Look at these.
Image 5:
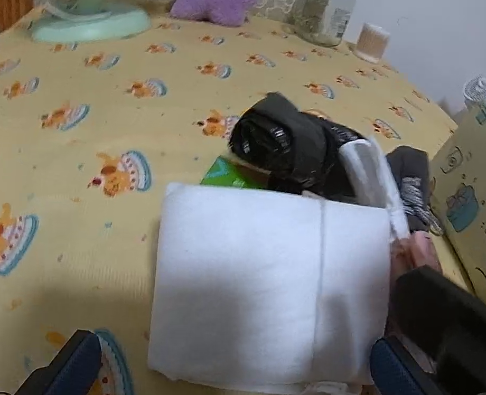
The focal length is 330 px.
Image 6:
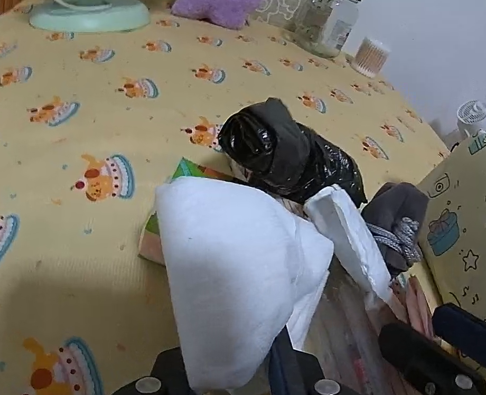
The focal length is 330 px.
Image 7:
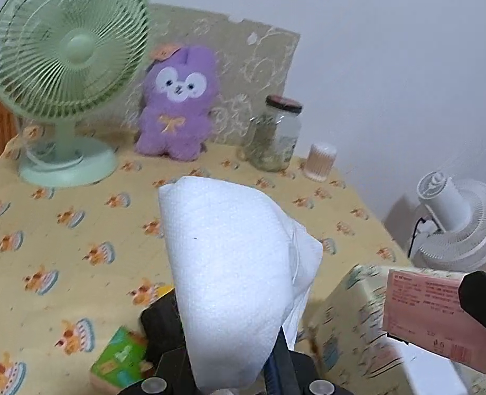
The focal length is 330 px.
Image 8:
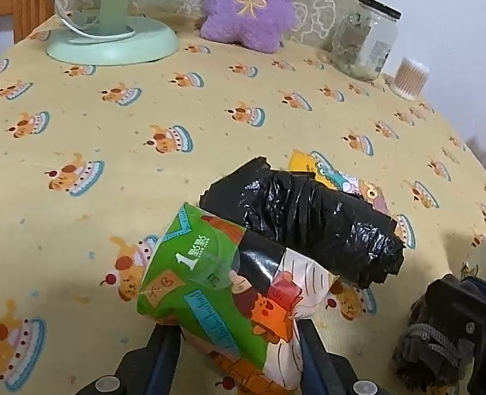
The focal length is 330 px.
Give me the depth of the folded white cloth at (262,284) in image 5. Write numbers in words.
one hundred millimetres
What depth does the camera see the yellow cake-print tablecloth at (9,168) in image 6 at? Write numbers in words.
one hundred fifty-four millimetres
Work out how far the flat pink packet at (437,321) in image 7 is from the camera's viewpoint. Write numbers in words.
one hundred twenty-five millimetres
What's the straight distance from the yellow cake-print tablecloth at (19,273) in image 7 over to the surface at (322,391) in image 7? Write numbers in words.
three hundred thirty millimetres
